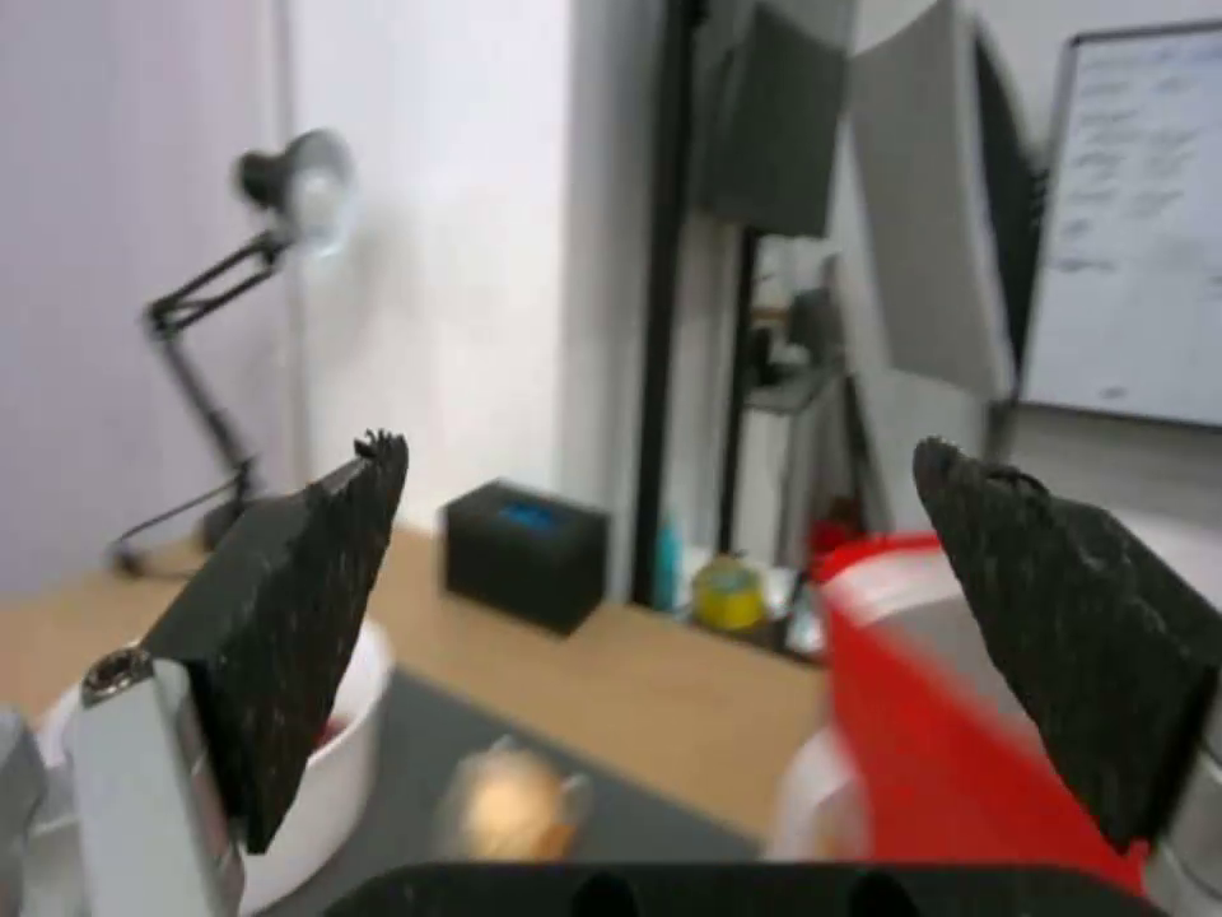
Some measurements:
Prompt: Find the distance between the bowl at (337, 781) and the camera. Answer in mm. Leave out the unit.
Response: 457

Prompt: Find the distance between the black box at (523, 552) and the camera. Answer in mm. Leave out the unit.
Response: 777

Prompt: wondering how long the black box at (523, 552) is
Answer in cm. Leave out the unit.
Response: 21.5

